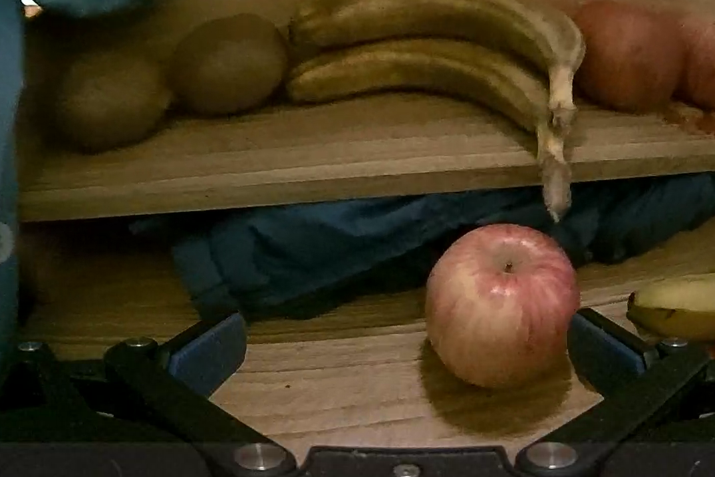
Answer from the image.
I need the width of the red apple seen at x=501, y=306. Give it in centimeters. 5.8 cm
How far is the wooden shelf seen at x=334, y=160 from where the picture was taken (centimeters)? 21.4 cm
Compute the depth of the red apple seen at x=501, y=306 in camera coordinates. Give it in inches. 6.6 in
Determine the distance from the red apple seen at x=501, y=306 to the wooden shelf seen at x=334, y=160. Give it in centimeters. 9.5 cm
